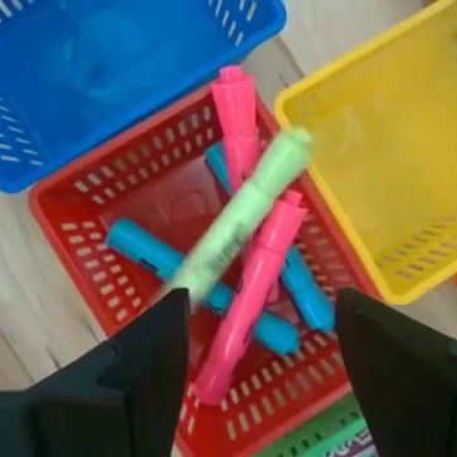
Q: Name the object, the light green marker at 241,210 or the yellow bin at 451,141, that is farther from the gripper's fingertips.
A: The yellow bin
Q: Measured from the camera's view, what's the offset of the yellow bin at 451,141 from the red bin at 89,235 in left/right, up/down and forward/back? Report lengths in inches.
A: Right 8.1 in / up 2.2 in / forward 1.5 in
